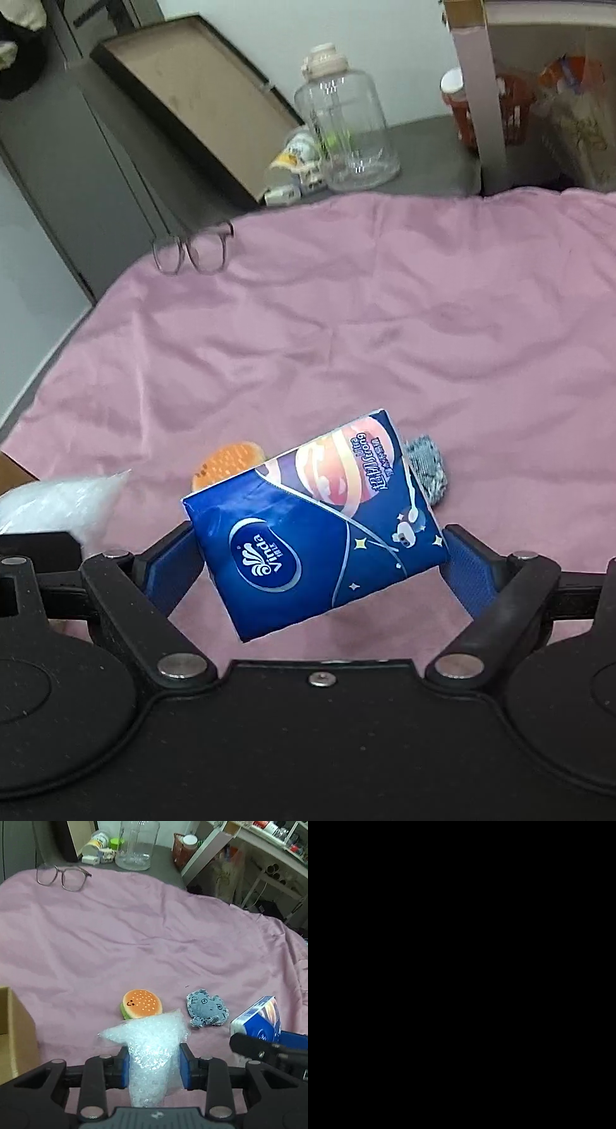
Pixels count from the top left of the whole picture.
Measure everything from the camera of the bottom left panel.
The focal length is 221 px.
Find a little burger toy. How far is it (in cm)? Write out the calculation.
Location: (141, 1003)
Edge pixels: (120, 1006), (160, 1000)
Apparent span = √((160 − 120)² + (1006 − 1000)²) = 40 px
Actual span ≈ 5.2 cm
Depth = focal length × actual span ÷ apparent span = 221 × 5.2 ÷ 40 = 28.7 cm
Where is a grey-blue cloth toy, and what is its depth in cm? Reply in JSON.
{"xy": [206, 1009], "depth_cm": 30.7}
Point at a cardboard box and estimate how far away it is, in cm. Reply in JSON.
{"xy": [11, 1023], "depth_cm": 15.4}
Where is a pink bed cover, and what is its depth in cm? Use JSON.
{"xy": [115, 940], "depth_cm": 36.5}
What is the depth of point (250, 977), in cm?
40.2
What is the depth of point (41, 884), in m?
0.398
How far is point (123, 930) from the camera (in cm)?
38.1
